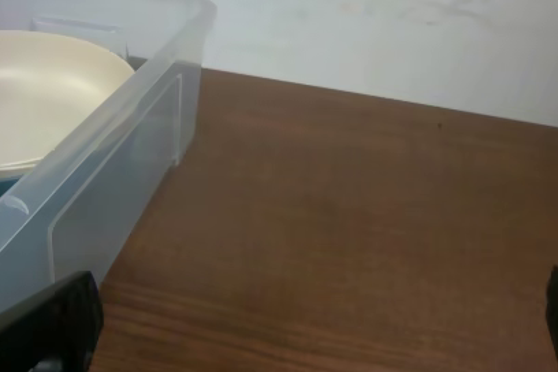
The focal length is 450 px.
the container at (54, 229) lateral side ... Left
measured depth of the container at (54, 229) ... 19.7 centimetres
